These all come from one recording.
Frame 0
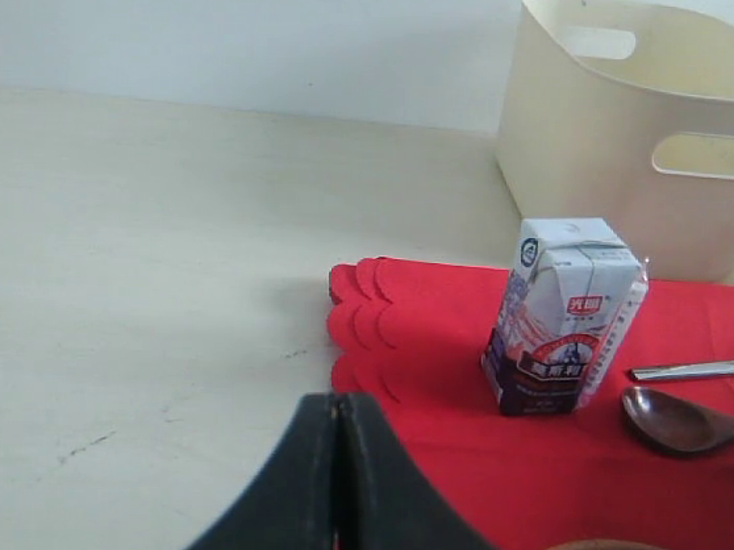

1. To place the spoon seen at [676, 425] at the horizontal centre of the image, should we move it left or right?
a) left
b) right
a) left
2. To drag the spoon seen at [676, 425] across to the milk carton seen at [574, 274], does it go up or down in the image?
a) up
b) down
a) up
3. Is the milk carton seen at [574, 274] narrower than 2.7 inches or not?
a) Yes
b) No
a) Yes
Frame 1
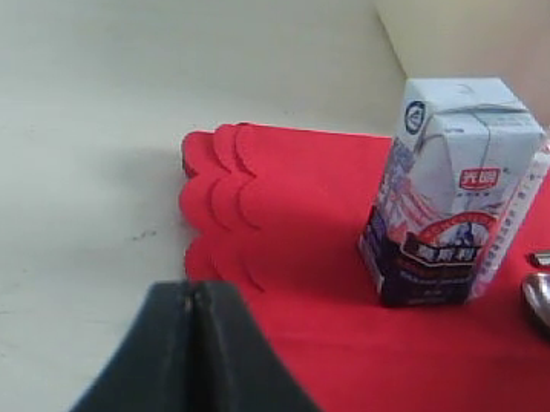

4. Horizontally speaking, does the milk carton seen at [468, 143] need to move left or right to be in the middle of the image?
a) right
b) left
b) left
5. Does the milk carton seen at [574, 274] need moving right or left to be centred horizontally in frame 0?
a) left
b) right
a) left
